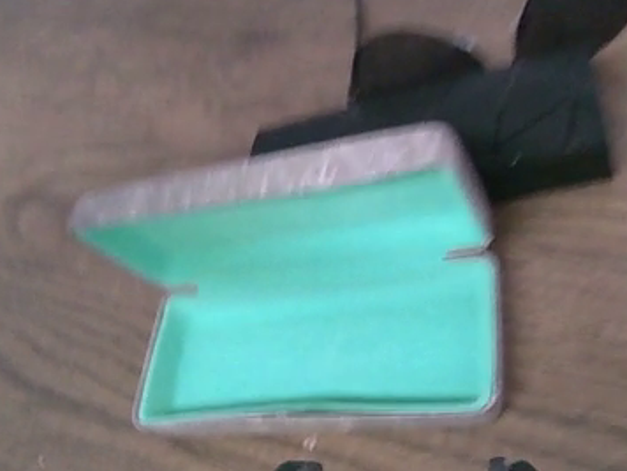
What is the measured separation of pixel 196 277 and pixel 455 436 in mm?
136

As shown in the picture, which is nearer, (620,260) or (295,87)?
(620,260)

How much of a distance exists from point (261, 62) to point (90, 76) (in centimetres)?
14.4

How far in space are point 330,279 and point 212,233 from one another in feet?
0.189

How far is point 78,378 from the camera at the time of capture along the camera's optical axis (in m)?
0.360

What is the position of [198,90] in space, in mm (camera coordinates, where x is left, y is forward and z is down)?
(70, 439, -89)

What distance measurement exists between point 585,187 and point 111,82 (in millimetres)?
334

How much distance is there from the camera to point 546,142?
0.267 metres

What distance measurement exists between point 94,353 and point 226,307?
81 millimetres

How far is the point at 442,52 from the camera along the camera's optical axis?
0.309 metres

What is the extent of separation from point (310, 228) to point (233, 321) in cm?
8.7

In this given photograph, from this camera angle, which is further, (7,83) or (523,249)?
(7,83)

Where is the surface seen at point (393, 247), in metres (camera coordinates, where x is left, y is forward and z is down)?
(-0.033, 0.278, 0.005)

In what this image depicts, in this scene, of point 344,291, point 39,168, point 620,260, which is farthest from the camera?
point 39,168

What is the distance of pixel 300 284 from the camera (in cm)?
31.1

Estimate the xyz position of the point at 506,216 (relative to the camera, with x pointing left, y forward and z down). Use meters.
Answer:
(-0.085, 0.295, -0.009)

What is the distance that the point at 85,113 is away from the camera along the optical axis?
0.480 meters

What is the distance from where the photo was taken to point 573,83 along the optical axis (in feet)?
0.886

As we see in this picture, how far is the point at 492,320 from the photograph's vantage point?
255 millimetres

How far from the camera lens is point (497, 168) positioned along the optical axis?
27.6 centimetres

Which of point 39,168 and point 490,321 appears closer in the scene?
point 490,321

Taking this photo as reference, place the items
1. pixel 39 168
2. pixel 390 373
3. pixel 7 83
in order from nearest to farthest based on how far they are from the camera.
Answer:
pixel 390 373 → pixel 39 168 → pixel 7 83

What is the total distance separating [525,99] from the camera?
0.277m
